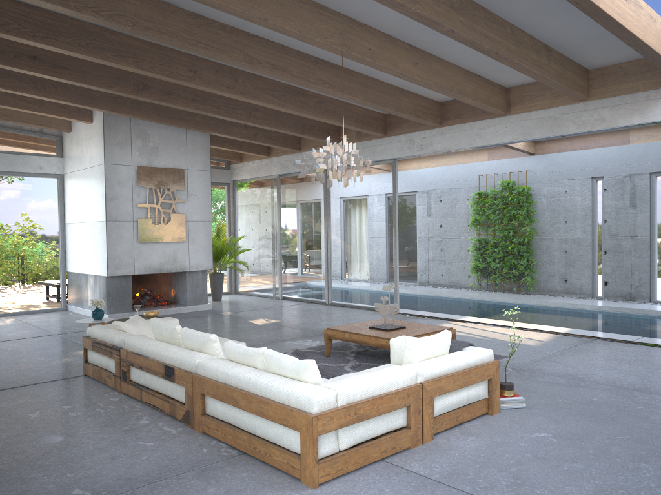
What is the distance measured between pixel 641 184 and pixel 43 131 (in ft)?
37.8

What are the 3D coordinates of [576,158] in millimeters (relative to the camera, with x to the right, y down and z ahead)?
(5098, -1856, 11882)

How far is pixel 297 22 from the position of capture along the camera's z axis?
18.6 ft

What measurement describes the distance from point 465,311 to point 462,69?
4801mm

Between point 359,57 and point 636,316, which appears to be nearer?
point 359,57

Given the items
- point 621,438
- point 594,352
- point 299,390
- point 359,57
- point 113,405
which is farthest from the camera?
point 594,352

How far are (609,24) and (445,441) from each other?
396 centimetres

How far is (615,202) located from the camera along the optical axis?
1133cm

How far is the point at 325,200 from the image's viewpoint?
11500mm

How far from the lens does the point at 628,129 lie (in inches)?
441

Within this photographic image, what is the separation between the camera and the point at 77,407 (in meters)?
4.89

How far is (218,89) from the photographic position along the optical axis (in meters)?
7.76

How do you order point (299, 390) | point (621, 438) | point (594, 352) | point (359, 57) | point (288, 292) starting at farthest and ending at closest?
point (288, 292) → point (594, 352) → point (359, 57) → point (621, 438) → point (299, 390)

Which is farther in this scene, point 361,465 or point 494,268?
point 494,268

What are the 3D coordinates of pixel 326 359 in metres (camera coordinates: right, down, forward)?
(-0.05, 1.28, 6.55)

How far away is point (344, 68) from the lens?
7.71 meters

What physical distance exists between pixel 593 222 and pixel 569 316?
2743 mm

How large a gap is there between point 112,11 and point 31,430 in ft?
12.8

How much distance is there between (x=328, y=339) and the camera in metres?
6.64

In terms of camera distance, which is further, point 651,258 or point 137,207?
point 651,258

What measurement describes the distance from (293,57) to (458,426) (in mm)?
4886

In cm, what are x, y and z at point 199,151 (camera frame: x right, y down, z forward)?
(-248, -182, 1088)

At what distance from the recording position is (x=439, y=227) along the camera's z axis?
572 inches
